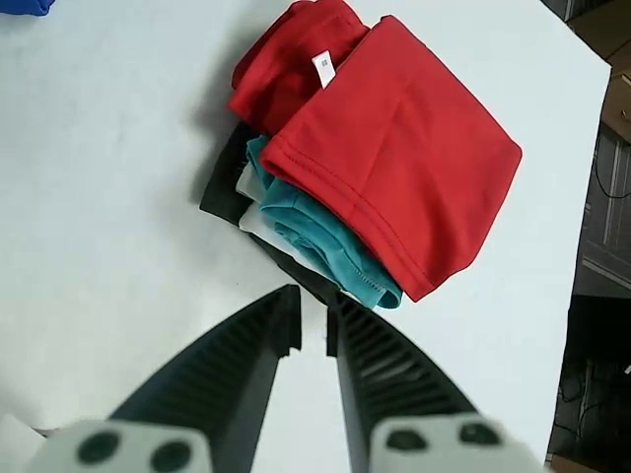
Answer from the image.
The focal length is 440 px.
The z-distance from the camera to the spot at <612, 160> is 177.9 cm.
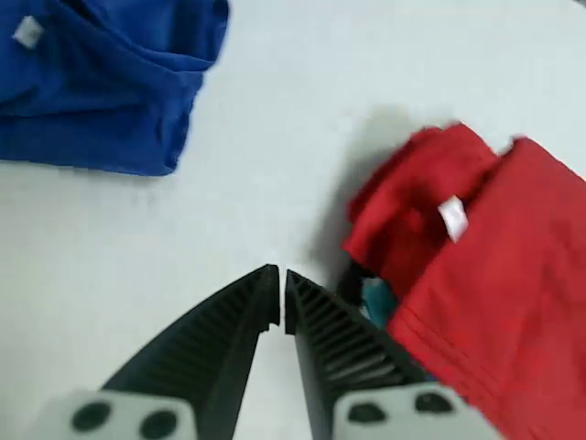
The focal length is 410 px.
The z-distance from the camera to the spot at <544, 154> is 25.2 cm.
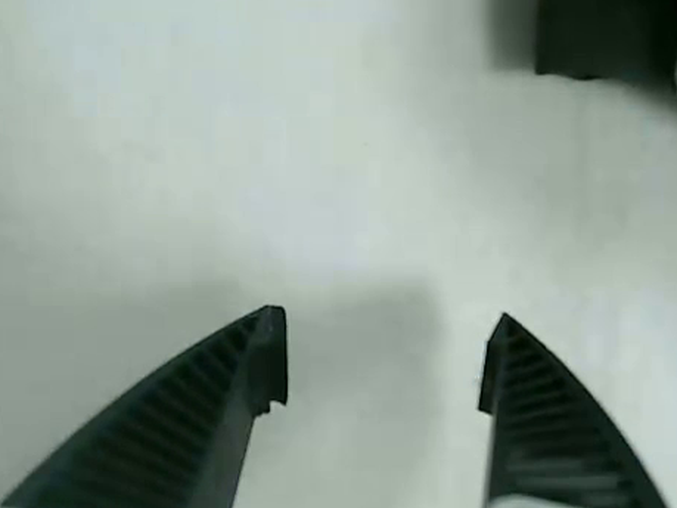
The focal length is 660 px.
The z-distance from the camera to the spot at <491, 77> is 14.2 cm.
